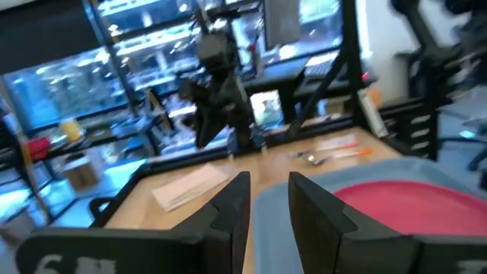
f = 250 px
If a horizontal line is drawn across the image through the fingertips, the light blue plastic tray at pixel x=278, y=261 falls below it.
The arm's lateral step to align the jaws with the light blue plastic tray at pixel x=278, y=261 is 4 cm to the right.
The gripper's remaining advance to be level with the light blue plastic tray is 20 cm.
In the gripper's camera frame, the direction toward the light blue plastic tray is down.
